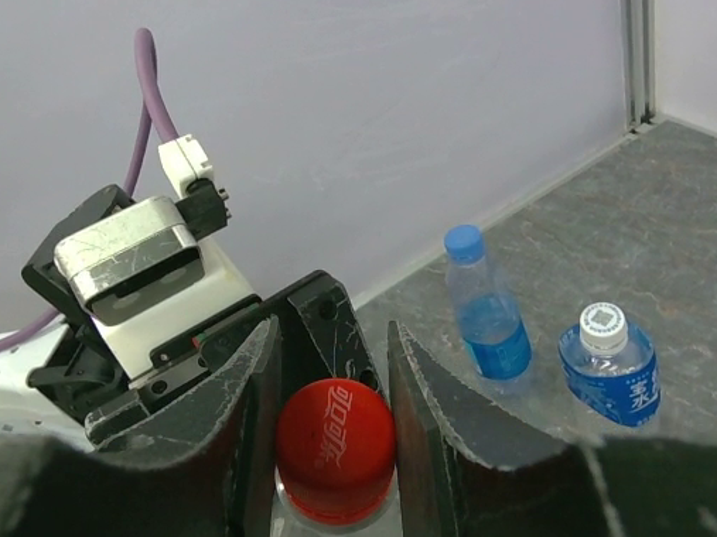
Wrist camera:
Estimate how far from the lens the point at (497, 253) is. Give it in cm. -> 76.1cm
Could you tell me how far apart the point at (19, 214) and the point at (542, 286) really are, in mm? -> 622mm
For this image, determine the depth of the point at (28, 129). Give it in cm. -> 56.5cm
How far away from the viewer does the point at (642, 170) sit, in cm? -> 77.3cm
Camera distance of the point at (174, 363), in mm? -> 217mm
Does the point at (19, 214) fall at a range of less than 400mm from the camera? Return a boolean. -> false
